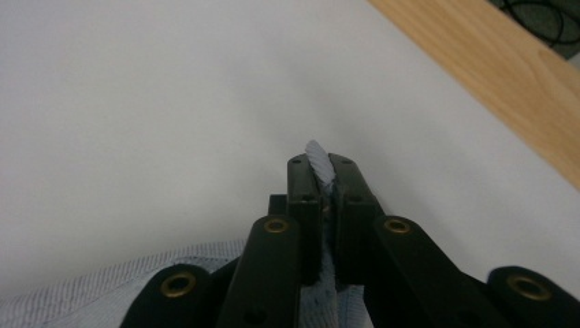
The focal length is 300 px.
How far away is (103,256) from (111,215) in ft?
0.06

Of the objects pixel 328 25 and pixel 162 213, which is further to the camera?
pixel 328 25

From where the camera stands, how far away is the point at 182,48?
0.520 ft

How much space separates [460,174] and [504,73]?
0.334 ft

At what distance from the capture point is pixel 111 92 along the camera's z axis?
0.477 feet

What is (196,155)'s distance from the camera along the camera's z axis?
0.444 ft

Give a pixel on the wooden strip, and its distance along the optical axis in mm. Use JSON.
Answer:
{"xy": [506, 82], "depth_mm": 188}

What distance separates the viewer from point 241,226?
12.3 centimetres

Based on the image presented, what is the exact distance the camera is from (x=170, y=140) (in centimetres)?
13.7

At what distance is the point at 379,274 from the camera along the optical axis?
0.07 meters

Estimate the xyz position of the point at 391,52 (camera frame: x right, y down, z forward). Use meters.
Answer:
(0.058, -0.063, 0.166)

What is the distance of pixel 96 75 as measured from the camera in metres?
0.15

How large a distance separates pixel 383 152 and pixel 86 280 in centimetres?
12.6

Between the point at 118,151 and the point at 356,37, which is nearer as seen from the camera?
the point at 118,151

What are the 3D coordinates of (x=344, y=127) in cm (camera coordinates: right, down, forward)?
(2.7, -1.8, 14.5)

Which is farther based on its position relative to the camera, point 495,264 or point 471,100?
point 471,100

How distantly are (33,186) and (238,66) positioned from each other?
0.11 m

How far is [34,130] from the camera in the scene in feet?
0.44
